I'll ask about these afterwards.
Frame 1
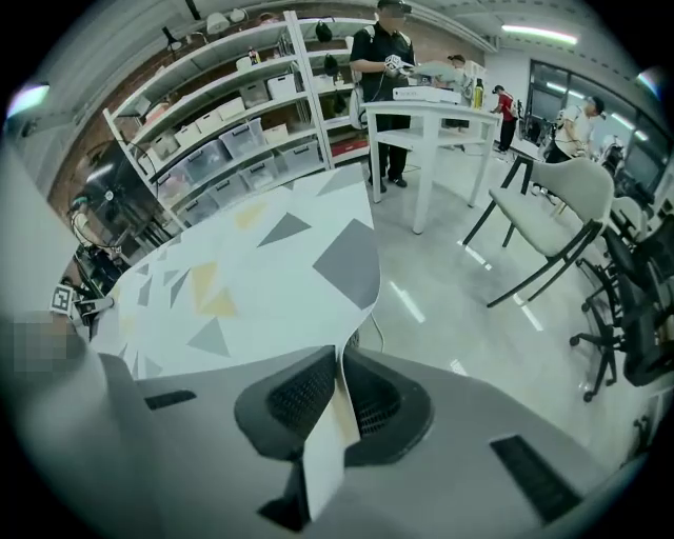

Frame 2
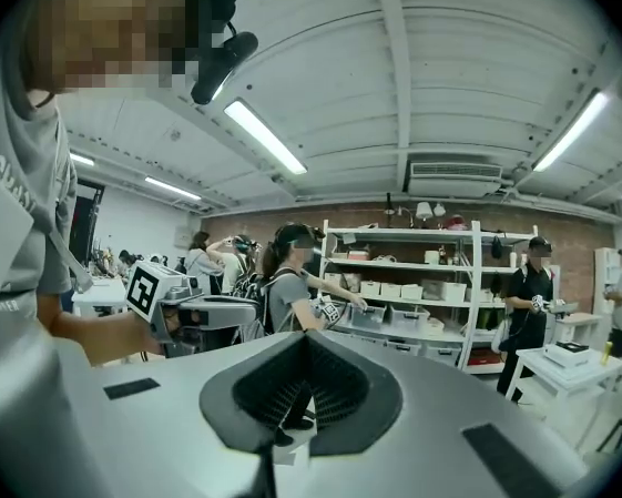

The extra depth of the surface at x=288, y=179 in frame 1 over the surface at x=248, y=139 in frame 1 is 19.0 inches.
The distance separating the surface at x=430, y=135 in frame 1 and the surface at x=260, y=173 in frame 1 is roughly 67.0 inches.
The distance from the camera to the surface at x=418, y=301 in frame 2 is 63.3 inches.
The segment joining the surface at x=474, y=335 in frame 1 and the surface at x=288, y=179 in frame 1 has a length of 86.7 inches.
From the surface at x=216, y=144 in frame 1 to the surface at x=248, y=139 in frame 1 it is 12.7 inches.
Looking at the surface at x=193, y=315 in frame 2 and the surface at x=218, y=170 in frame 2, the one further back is the surface at x=218, y=170 in frame 2.
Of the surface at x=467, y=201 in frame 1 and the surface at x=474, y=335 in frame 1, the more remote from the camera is the surface at x=467, y=201 in frame 1.
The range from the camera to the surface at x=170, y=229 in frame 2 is 159.4 inches.
